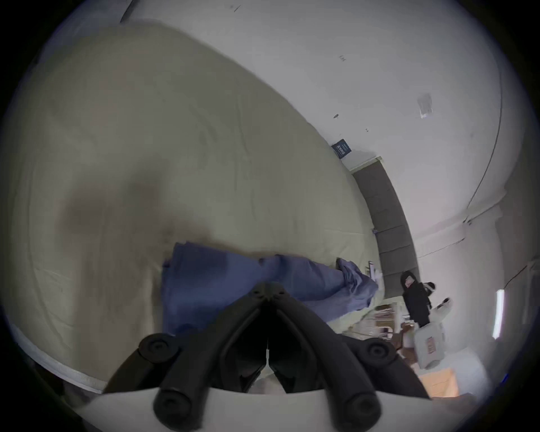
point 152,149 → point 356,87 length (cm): 115.5
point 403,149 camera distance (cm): 107.4
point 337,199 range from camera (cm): 61.9
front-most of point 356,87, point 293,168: point 293,168
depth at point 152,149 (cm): 14.4
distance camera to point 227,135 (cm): 24.4
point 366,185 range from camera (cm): 119.0
